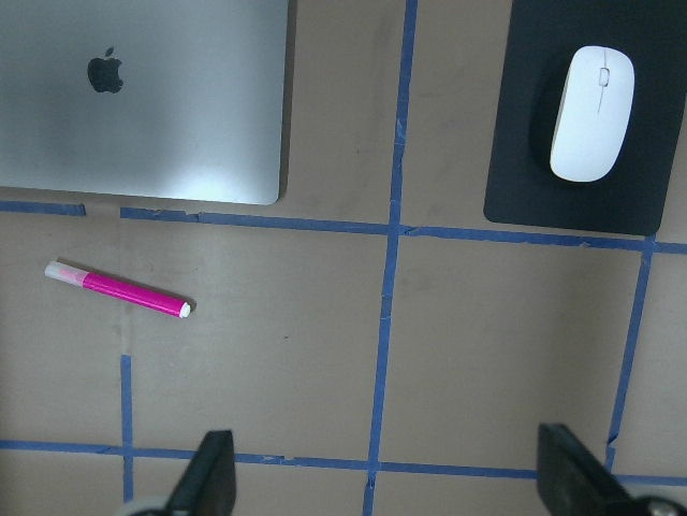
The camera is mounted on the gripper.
1. Along the gripper's forward direction, how far do the fingertips have left to the mouse?
a) 0.40m
b) 0.27m
c) 0.12m
d) 0.18m
b
2. If the hand keeps moving straight where it points, how far until the fingertips are level with the pen?
a) 0.49m
b) 1.29m
c) 0.79m
d) 0.30m
d
3. teleop check: sideways distance from claw to the mouse?
a) 0.19m right
b) 0.19m left
a
4. How far vertically does the mouse sit from the gripper's forward line, in the gripper's own frame?
a) 0.16m up
b) 0.16m down
a
